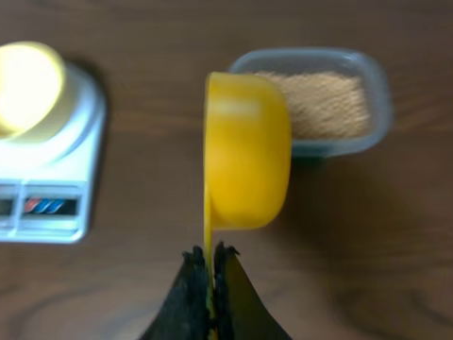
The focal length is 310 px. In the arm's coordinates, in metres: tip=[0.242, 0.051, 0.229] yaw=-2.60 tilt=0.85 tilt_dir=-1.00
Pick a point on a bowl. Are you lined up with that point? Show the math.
Bowl: pixel (288, 61)
Going straight down, the gripper lands at: (210, 297)
Gap right in the image: about 0.086 m
Gap up in the image: about 0.236 m
Image right, in the arm's axes = (cos(yaw), sin(yaw)) = (cos(-2.60), sin(-2.60)) = (-0.857, -0.516)
Image up, in the arm's axes = (-sin(yaw), cos(yaw)) = (0.516, -0.857)
Move = gap right * image right + gap up * image up = 0.086 * (-0.857, -0.516) + 0.236 * (0.516, -0.857) = (0.048, -0.247) m
Target = tip + move = (0.242, 0.051) + (0.048, -0.247) = (0.290, -0.196) m
Length of the move = sqrt(0.048^2 + (-0.247)^2) = 0.252 m
Lined up (within 0.02 m)? 0.252 >= 0.02, so no
